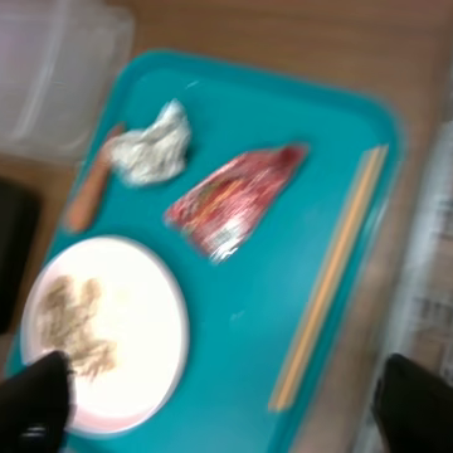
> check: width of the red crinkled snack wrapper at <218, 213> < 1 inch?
no
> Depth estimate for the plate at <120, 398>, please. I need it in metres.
0.397 metres
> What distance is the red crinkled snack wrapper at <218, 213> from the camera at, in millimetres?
378 millimetres
